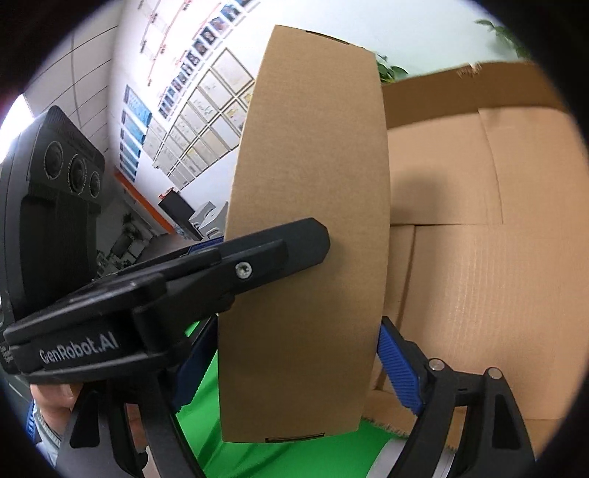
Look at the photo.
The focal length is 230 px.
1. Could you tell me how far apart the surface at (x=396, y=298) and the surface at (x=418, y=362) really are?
~134 millimetres.
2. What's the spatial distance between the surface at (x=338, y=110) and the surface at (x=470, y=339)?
~202 millimetres.
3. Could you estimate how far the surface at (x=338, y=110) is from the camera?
~105 millimetres.
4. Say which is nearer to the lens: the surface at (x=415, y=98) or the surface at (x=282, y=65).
The surface at (x=282, y=65).
